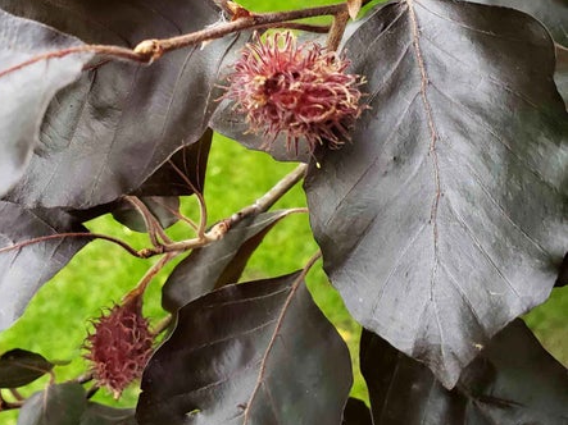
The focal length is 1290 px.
Query: How wide is the red-brown bristly husk seen at (295, 91), so I know how far to open the claw?
Result: 2.2 cm
Query: Which of the thin twig seen at (233, 218) and the dark purple leaf seen at (122, 92) is the camera farther from?
[1] the dark purple leaf [2] the thin twig
Result: 2
Query: For this image, determine the depth of the red-brown bristly husk seen at (295, 91).
[1] 23.9 cm [2] 52.5 cm
Result: 1
